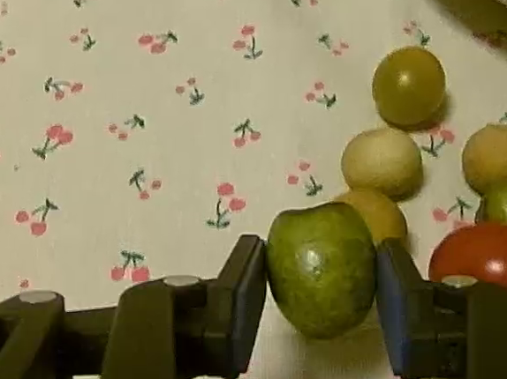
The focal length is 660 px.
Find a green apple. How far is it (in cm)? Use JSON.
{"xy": [322, 271], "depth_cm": 13.6}
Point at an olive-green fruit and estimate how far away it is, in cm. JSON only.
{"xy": [408, 85], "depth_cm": 24.8}
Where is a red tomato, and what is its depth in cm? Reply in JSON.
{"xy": [492, 262], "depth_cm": 18.6}
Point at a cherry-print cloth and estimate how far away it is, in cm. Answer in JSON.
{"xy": [22, 79], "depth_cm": 26.7}
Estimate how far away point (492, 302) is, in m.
0.10
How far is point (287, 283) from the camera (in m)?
0.14
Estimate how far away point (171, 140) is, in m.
0.25
